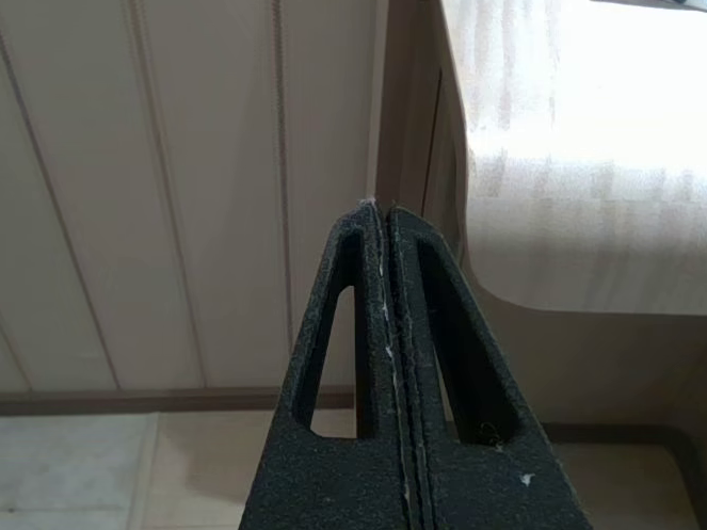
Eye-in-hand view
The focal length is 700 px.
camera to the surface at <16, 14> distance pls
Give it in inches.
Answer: approximately 23.3 inches
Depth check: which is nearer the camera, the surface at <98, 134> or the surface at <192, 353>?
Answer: the surface at <98, 134>
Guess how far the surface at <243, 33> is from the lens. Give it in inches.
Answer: approximately 24.2 inches
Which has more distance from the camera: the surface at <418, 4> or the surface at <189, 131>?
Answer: the surface at <189, 131>
